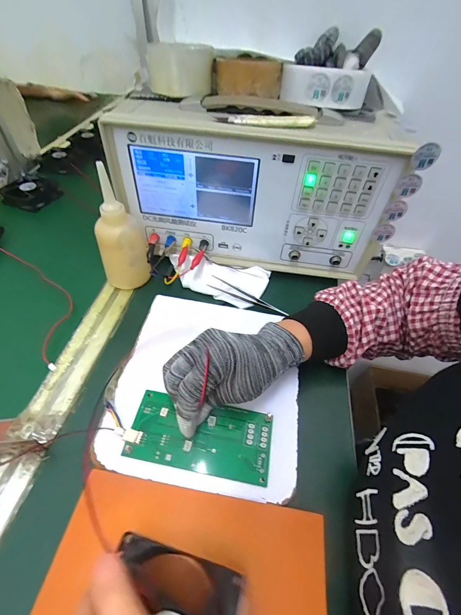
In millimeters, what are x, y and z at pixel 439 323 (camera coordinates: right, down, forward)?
(207, 16, 291)

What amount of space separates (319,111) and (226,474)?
1.328ft

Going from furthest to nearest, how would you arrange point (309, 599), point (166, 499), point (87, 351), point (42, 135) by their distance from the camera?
point (42, 135), point (87, 351), point (166, 499), point (309, 599)

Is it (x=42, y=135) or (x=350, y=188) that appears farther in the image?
(x=42, y=135)

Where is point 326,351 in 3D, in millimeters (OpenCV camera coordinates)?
(115, 54, 353)

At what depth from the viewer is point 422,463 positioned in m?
0.20

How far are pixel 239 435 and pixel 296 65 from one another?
428 millimetres

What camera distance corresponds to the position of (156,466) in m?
0.27

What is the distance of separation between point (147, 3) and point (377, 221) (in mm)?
411

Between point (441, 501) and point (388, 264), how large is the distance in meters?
0.47

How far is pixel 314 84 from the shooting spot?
0.35 metres

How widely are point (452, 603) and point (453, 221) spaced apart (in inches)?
22.69

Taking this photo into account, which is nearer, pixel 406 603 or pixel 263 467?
pixel 406 603

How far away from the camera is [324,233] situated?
397 mm

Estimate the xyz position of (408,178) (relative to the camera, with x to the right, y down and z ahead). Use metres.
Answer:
(0.193, -0.140, 0.319)

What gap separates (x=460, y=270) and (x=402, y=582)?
0.27 m

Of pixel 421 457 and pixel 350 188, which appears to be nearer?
pixel 421 457

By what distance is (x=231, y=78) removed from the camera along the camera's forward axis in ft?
1.16

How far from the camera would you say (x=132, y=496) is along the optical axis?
0.24 meters

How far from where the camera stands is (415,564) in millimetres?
172

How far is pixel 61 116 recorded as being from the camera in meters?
0.99

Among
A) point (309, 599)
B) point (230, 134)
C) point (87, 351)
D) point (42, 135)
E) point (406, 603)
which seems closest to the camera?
point (406, 603)

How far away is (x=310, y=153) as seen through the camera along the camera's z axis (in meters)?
0.33
